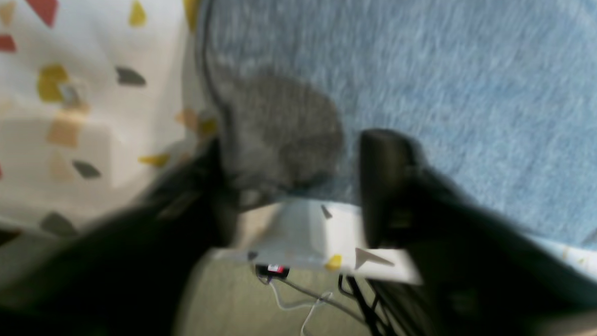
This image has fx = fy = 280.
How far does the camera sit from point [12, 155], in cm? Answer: About 9 centimetres
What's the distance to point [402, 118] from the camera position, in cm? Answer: About 13 centimetres
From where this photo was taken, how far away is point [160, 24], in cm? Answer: About 9 centimetres
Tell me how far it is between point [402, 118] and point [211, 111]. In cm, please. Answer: About 8 centimetres
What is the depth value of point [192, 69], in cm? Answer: About 10 centimetres
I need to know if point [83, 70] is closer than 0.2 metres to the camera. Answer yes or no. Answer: Yes
